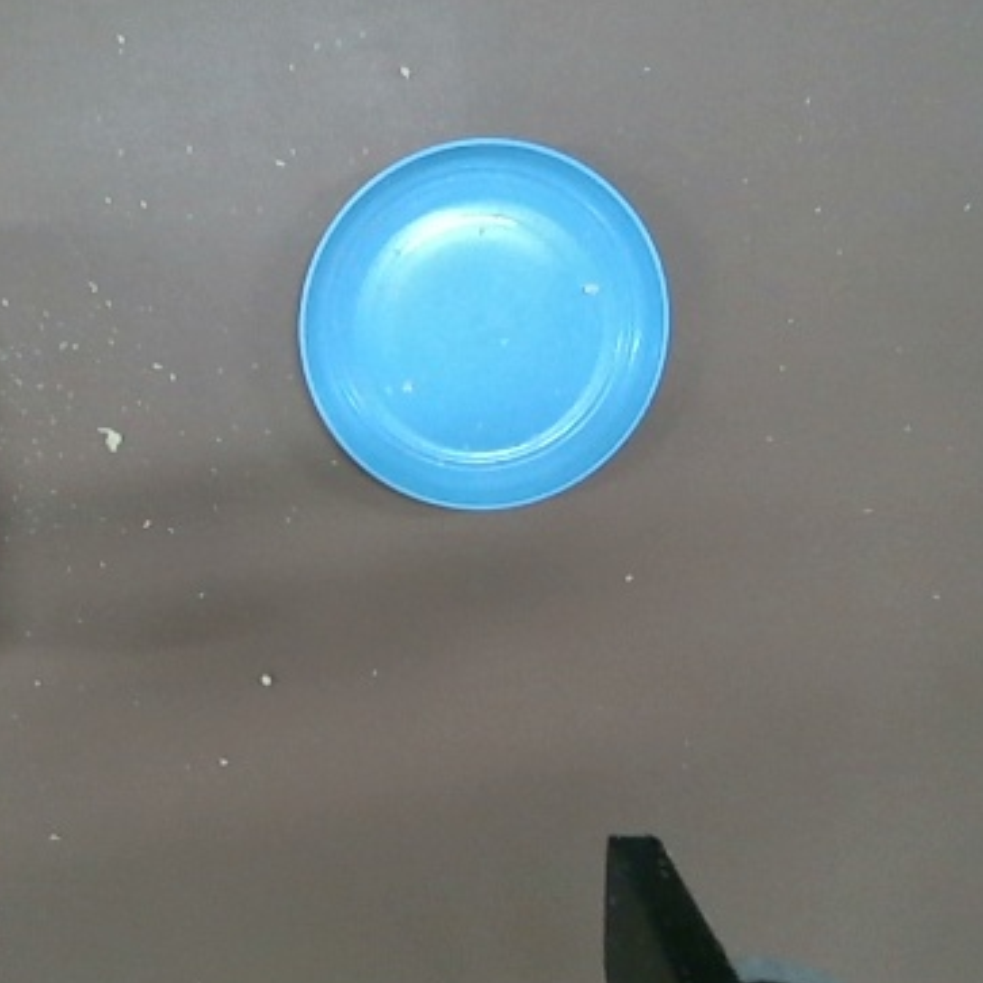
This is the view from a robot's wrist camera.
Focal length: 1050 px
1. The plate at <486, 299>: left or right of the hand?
I'd say right.
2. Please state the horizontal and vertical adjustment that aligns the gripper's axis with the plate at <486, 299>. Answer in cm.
Move the gripper 7.4 centimetres right and 11.4 centimetres up.
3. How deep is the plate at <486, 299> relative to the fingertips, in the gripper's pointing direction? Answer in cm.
42.2 centimetres along the approach axis.
